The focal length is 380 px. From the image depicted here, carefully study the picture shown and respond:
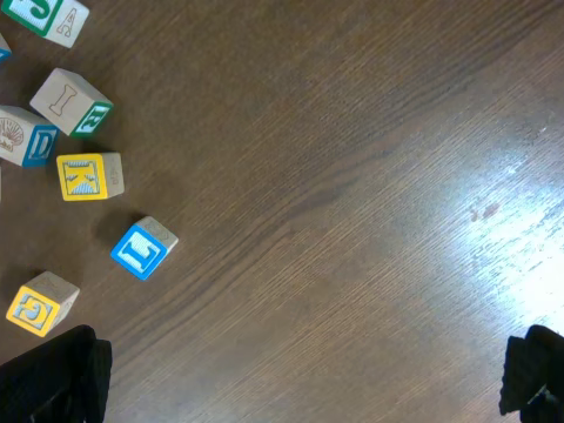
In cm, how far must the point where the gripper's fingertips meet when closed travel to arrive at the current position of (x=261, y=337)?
23.2

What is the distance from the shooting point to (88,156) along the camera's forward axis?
0.254 meters

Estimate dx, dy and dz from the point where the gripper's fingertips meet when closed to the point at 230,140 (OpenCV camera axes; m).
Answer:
(-0.039, -0.087, 0.189)

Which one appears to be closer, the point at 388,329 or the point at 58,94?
the point at 58,94

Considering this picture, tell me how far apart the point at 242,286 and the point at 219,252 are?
0.110ft

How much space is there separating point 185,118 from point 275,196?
89 mm

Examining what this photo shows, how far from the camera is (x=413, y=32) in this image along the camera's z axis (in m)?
0.271

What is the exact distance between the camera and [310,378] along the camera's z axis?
0.324 m

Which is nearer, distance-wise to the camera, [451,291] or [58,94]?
[58,94]

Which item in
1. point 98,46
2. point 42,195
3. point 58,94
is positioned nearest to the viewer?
point 58,94

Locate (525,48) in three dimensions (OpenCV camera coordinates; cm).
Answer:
(17.9, -11.9, 27.5)

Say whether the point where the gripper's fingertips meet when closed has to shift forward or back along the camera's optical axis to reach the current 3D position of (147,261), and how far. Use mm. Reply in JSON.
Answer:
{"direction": "forward", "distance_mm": 174}

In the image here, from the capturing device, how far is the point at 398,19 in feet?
0.885

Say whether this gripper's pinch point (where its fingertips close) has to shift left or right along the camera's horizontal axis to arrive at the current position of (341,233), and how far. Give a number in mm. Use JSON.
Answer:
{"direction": "right", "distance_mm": 46}

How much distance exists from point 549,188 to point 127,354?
0.366m

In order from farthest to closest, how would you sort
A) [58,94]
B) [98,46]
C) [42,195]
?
[42,195]
[98,46]
[58,94]

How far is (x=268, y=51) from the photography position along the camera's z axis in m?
0.273

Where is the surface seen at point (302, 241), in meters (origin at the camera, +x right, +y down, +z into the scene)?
(0.016, 0.023, 0.300)

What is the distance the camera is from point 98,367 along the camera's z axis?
8.9cm

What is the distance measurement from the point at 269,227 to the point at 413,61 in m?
0.162

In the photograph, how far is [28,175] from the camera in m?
0.287

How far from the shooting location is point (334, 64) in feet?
0.902

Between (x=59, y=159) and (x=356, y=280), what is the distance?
233 mm

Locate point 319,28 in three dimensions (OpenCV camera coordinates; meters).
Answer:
(0.027, -0.130, 0.270)

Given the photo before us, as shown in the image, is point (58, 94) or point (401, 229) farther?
point (401, 229)

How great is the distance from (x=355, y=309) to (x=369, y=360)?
0.048 metres

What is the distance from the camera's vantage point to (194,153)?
0.286m
